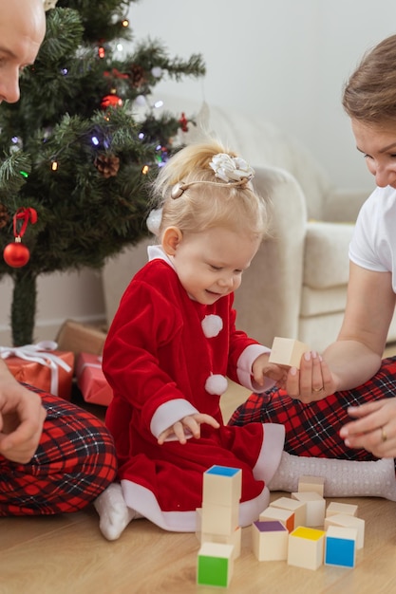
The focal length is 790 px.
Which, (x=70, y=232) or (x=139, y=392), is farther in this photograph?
(x=70, y=232)

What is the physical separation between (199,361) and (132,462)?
0.73 feet

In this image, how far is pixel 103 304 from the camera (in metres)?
3.22

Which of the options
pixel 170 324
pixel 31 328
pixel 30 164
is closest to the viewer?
pixel 170 324

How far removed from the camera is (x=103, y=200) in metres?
1.98

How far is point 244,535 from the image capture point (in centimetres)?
134

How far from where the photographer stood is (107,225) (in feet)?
6.64

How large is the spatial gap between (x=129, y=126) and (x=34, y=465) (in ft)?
2.99

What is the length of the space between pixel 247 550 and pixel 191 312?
1.43 ft

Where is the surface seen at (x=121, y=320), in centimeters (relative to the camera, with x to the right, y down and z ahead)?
(-14, 4, 142)

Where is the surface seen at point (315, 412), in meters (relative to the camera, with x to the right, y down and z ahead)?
(0.24, 0.23, 1.59)

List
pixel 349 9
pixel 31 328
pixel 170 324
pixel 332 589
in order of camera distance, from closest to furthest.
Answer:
pixel 332 589, pixel 170 324, pixel 31 328, pixel 349 9

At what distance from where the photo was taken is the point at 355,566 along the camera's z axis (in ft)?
4.04

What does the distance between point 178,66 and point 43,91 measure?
1.38 feet

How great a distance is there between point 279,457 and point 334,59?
3.37 metres

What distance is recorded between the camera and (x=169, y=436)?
133 cm

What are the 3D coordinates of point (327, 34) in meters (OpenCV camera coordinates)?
(0.72, -1.46, 4.42)

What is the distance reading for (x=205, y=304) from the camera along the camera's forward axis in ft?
4.87

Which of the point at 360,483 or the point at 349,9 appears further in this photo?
the point at 349,9

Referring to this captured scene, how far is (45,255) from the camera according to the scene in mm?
2066

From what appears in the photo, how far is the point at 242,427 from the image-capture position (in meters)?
1.55

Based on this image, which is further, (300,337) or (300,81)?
(300,81)

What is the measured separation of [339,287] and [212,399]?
138 centimetres
